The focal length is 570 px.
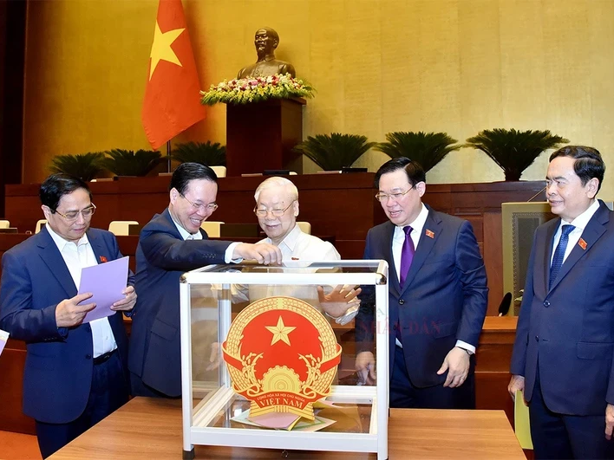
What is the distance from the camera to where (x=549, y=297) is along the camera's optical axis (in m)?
1.77

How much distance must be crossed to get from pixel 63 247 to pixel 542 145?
423 centimetres

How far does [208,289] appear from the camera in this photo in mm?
1122

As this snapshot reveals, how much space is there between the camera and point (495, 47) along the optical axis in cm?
616

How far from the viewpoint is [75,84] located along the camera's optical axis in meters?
8.05

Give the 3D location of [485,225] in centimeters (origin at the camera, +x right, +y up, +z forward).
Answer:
(147, 4, 470)

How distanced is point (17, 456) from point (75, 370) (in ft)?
4.96

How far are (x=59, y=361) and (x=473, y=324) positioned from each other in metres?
1.31

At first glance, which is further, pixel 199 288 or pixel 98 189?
pixel 98 189

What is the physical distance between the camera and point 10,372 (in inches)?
126

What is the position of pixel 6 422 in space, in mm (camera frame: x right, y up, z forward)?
(-1679, -1076, 3239)

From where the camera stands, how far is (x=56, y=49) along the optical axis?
8.10 meters

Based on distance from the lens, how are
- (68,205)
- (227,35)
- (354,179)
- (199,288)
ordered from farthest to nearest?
(227,35)
(354,179)
(68,205)
(199,288)

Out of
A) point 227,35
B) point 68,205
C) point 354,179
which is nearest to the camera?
point 68,205

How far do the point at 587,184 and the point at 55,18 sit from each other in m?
8.24

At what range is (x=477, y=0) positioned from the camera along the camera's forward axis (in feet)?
20.4

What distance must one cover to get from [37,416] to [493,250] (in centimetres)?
347

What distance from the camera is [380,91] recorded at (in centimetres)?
661

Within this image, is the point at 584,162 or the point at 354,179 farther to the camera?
the point at 354,179

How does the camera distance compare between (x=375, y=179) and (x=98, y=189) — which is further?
(x=98, y=189)

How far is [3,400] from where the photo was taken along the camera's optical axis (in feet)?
10.6

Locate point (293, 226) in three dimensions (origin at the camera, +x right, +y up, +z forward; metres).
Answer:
(-0.04, 0.01, 1.79)

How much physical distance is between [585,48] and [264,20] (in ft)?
12.2
